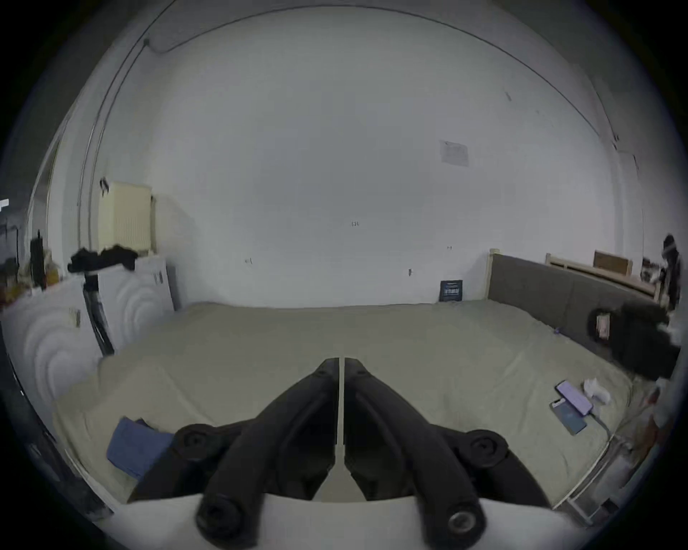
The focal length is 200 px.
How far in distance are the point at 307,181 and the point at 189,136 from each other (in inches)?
40.01

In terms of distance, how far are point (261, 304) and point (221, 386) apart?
2.488 ft

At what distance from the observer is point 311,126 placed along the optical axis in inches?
39.05

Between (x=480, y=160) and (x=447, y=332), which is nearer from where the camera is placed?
(x=447, y=332)

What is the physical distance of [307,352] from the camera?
68.4cm

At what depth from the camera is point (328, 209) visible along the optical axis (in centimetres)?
110.2

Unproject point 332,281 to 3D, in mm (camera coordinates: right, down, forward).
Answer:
(-69, 36, 1182)

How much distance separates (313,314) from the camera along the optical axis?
3.359 feet

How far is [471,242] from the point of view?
3.842 feet

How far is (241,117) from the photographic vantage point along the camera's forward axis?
944 millimetres

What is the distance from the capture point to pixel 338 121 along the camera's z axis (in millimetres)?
990

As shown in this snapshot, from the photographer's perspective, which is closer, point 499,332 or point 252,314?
point 499,332

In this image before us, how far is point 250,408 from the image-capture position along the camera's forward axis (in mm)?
407

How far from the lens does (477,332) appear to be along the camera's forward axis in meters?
0.74

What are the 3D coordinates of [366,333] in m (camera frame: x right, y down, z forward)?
(0.091, 0.240, 0.825)

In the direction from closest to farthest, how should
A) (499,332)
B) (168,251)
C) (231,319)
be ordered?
(499,332), (231,319), (168,251)

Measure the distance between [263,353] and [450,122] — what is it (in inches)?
66.65

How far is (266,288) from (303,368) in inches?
28.01

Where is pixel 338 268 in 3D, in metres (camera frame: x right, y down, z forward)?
(-0.032, -0.043, 1.168)

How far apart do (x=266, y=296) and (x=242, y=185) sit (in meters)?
0.70

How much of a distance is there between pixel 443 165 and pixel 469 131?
41.1 centimetres

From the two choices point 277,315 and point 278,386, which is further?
point 277,315

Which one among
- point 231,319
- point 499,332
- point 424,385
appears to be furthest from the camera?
point 231,319
